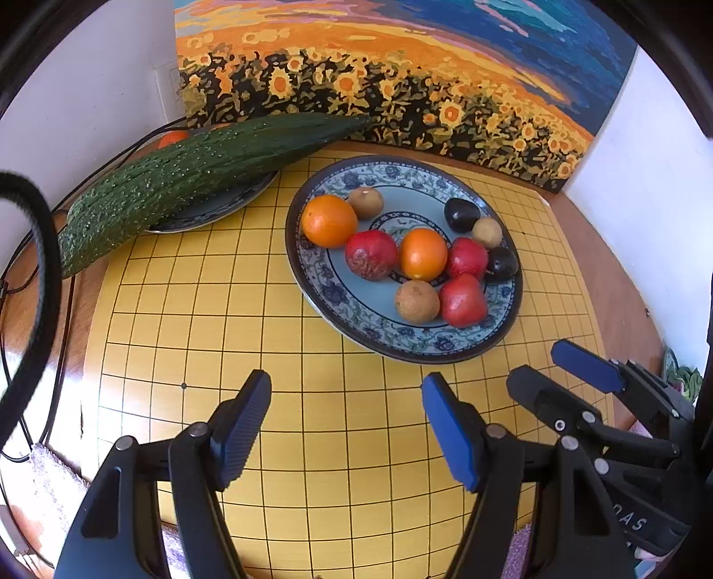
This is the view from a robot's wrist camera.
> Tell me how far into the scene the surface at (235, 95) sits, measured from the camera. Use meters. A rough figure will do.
The surface at (235, 95) has a depth from the camera of 0.19 meters.
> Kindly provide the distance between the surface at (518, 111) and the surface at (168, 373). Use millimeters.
A straight line from the surface at (518, 111) to the surface at (168, 373) would be 395 millimeters long.
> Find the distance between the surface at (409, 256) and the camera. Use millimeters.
In this image, the depth of the surface at (409, 256) is roughly 158 millimeters.
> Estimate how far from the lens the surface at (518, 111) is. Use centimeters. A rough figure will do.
The z-distance from the camera to the surface at (518, 111) is 20 centimeters.
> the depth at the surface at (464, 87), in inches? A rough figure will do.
Seen from the camera, the surface at (464, 87) lies at a depth of 7 inches.
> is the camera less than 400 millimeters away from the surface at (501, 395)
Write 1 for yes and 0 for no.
1
